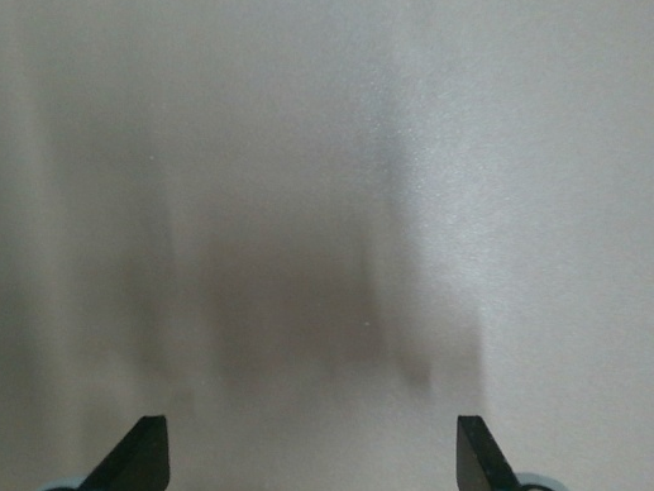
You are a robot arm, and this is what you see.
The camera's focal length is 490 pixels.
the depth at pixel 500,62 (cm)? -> 16.6 centimetres.
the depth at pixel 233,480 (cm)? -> 18.4 centimetres.
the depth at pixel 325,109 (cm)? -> 16.9 centimetres.
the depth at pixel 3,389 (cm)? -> 18.4 centimetres.
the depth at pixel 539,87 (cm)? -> 16.6 centimetres.
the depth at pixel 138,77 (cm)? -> 17.1 centimetres.
